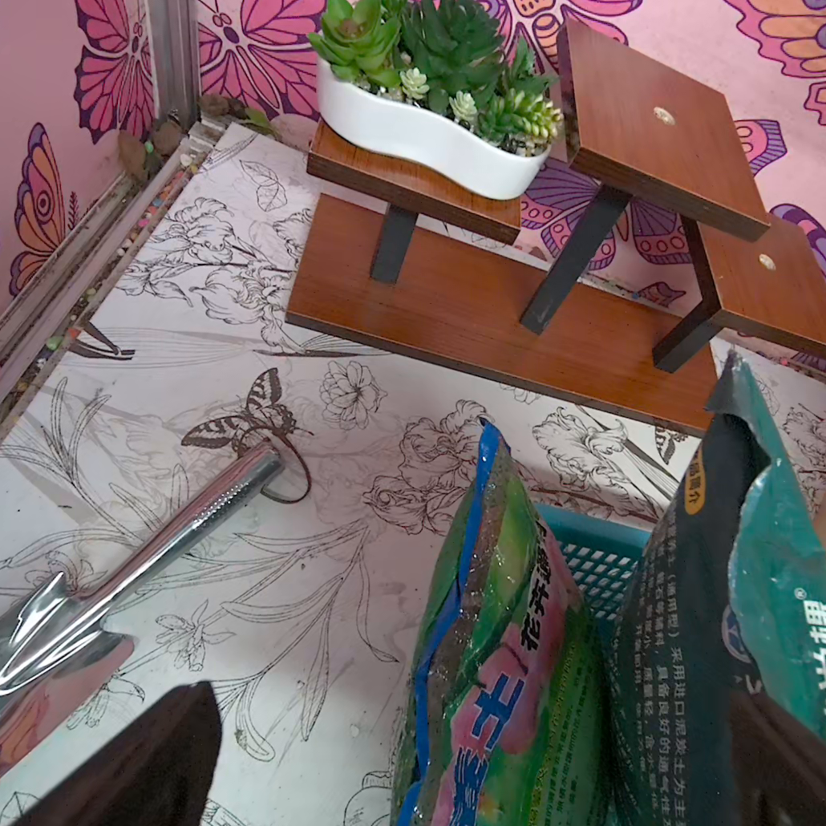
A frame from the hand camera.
Lateral shift needed to align the end effector with the bag at pixel x=495, y=789? I need it in cm. Answer: right by 0.9 cm
Compute the distance along the gripper's forward axis from the finger tips to the bag at pixel x=495, y=789. I need it in cm. Answer: ~6.9 cm
